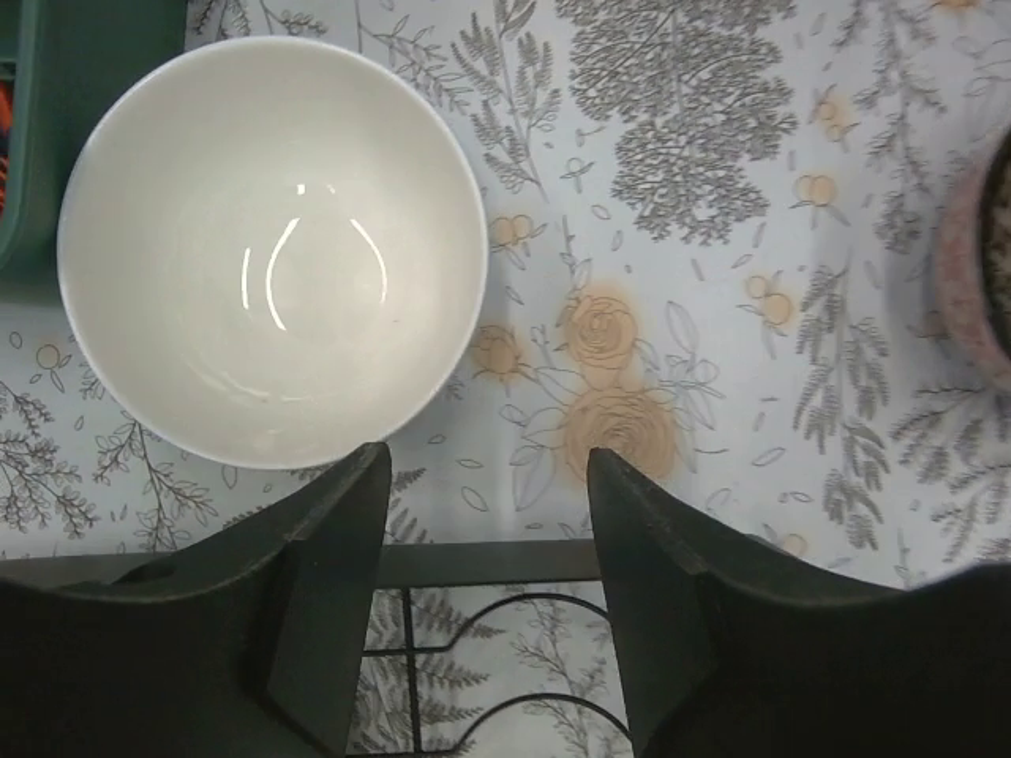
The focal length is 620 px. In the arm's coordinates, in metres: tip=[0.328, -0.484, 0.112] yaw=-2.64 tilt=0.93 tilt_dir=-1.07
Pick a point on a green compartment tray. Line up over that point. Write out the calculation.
Green compartment tray: at (75, 54)
Where the gripper would land: (489, 444)
Offset right in the picture: about -0.111 m
Offset up in the picture: about 0.106 m
Picture right, in the arm's axes = (cos(yaw), sin(yaw)) = (cos(-2.64), sin(-2.64)) = (-0.877, -0.481)
Picture up, in the arm's axes = (-sin(yaw), cos(yaw)) = (0.481, -0.877)
Move = offset right * picture right + offset up * picture up = -0.111 * (-0.877, -0.481) + 0.106 * (0.481, -0.877) = (0.148, -0.040) m
Target = tip + move = (0.328, -0.484) + (0.148, -0.040) = (0.476, -0.524) m
Length of the move = sqrt(0.148^2 + (-0.040)^2) = 0.153 m
Lined up before moving (within 0.02 m)? 0.153 >= 0.02, so no
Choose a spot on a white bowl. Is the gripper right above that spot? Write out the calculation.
White bowl: at (272, 243)
Where the gripper would land: (489, 444)
Offset right in the picture: about -0.080 m
Offset up in the picture: about 0.074 m
Picture right, in the arm's axes = (cos(yaw), sin(yaw)) = (cos(-2.64), sin(-2.64)) = (-0.877, -0.481)
Picture up, in the arm's axes = (-sin(yaw), cos(yaw)) = (0.481, -0.877)
Move = offset right * picture right + offset up * picture up = -0.080 * (-0.877, -0.481) + 0.074 * (0.481, -0.877) = (0.106, -0.026) m
Target = tip + move = (0.328, -0.484) + (0.106, -0.026) = (0.434, -0.510) m
Length of the move = sqrt(0.106^2 + (-0.026)^2) = 0.109 m
Lined up (within 0.02 m)? 0.109 >= 0.02, so no
